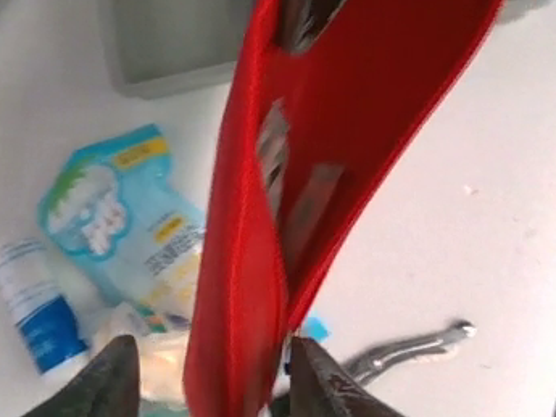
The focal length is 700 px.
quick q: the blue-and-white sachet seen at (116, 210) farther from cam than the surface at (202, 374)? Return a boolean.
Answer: true
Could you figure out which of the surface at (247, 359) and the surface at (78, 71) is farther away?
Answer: The surface at (78, 71), by depth.
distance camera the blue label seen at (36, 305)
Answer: Maybe 37.6 cm.
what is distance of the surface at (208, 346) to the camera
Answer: About 14.3 cm from the camera.
